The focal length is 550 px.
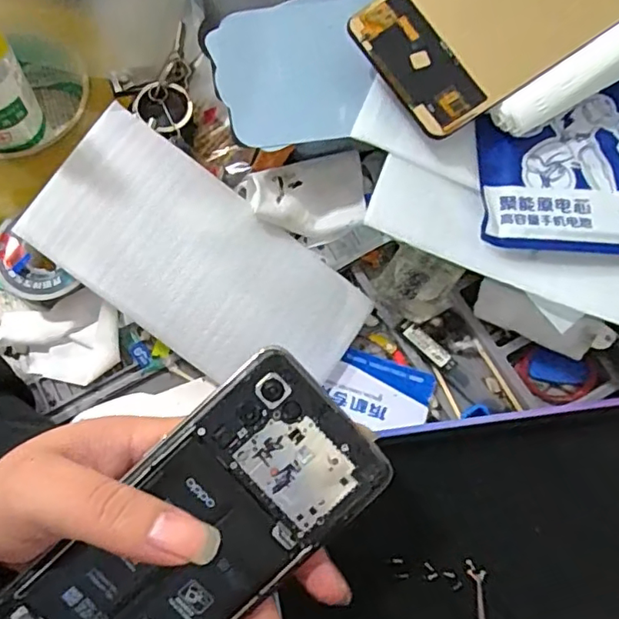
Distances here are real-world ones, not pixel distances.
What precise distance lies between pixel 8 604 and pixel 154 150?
0.689ft

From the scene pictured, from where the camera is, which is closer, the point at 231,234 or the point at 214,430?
the point at 214,430

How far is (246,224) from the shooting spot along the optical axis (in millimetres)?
279

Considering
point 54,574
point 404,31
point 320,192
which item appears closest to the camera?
point 54,574

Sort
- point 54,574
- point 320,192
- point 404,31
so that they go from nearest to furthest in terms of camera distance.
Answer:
point 54,574
point 404,31
point 320,192

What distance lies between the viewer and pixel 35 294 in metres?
0.26

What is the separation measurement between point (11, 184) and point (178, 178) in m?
0.09

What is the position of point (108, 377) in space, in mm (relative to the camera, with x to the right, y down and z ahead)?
(-107, 36, 274)

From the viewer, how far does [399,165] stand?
26.5cm

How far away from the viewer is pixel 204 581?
0.673 feet

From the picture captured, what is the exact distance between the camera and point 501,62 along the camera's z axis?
26.2cm

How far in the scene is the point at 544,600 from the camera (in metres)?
0.26

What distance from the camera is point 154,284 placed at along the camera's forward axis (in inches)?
10.19

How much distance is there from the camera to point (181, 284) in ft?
0.86

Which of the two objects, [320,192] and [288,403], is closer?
[288,403]

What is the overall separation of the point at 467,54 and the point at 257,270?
0.437ft

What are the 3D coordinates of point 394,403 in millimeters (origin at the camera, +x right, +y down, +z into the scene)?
(39, 48, 295)

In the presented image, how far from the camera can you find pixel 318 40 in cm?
27.5

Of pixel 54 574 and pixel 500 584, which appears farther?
pixel 500 584

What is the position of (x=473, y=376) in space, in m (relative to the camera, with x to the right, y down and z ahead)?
(0.080, 0.035, 0.307)

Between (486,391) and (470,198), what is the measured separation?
102 millimetres

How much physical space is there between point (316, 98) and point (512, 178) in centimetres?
9.6

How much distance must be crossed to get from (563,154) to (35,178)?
0.25m
